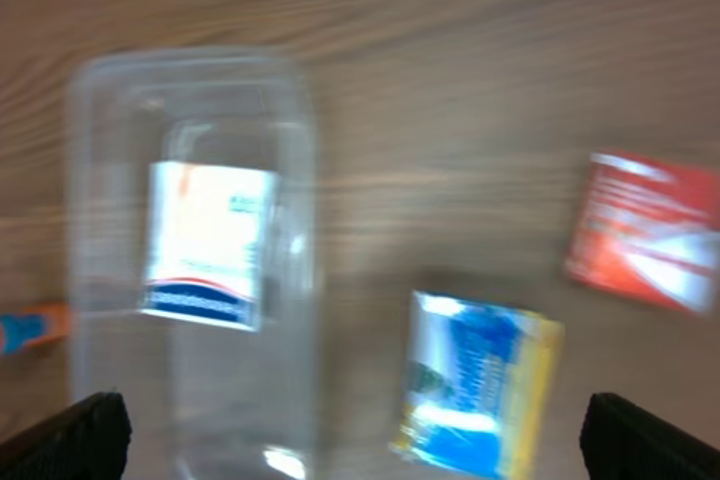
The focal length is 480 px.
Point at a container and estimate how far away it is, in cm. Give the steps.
Location: (216, 386)
Edge pixels: (71, 280), (317, 280)
Span in pixels = 317 - 71 = 246 px
True span ≈ 20.1 cm
Distance from the camera = focal length × true span / span in pixels = 480 × 20.1 / 246 = 39.2 cm
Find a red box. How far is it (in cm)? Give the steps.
Location: (652, 229)
Edge pixels: (637, 297), (669, 164)
Span in pixels = √((669 - 637)² + (297 - 164)²) = 137 px
True span ≈ 8.6 cm
Distance from the camera = focal length × true span / span in pixels = 480 × 8.6 / 137 = 30.1 cm
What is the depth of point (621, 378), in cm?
33.3
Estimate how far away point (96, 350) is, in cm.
38.1
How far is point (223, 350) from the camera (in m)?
0.368
